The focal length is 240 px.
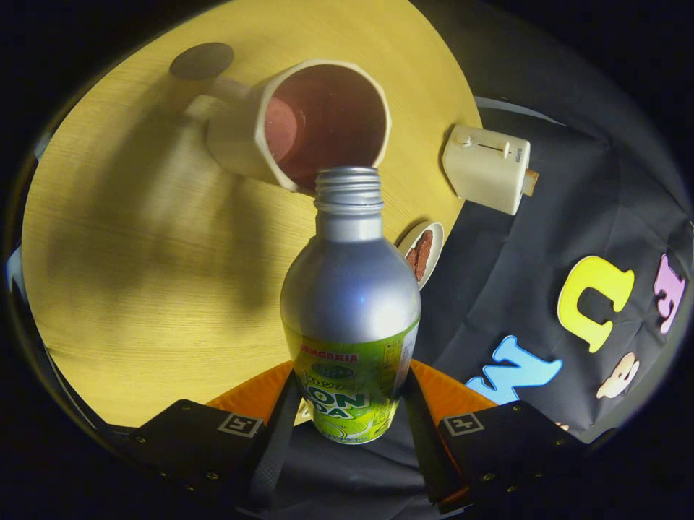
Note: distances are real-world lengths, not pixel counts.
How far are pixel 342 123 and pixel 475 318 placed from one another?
2.341 feet

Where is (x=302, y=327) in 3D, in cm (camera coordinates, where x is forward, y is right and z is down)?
(8.6, -1.7, 2.9)

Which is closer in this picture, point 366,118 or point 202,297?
point 366,118

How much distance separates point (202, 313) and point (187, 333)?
0.034 meters

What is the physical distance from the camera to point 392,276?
0.087 metres

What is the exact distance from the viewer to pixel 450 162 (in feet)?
1.327

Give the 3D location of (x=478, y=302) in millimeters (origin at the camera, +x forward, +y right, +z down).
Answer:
(642, 408, 150)

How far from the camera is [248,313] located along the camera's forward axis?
260mm

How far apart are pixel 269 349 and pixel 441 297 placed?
1.894 ft

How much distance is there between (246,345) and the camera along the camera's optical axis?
0.891 ft

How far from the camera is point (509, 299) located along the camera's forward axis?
1.945 ft

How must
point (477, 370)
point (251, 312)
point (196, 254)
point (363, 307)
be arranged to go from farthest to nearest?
point (477, 370)
point (251, 312)
point (196, 254)
point (363, 307)

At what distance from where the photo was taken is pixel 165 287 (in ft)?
0.587

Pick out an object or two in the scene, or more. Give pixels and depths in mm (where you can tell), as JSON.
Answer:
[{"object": "bottle", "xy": [350, 303], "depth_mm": 80}, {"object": "coaster", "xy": [201, 61]}, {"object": "cup", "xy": [303, 123]}]

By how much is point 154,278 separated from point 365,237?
20.7 centimetres

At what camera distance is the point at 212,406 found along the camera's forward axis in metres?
0.070

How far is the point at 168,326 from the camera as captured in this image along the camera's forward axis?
18.7 cm

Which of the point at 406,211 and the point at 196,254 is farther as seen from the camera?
the point at 406,211
